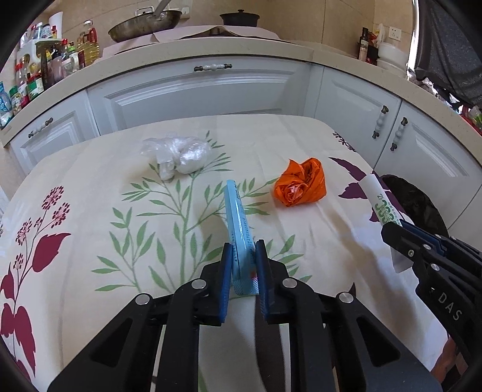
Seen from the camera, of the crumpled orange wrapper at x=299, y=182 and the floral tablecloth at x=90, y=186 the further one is the floral tablecloth.
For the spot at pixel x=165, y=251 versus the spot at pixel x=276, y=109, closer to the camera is the spot at pixel x=165, y=251.
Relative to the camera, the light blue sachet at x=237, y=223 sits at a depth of 5.4 inches.
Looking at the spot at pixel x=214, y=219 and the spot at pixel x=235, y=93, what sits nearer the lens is the spot at pixel x=214, y=219.
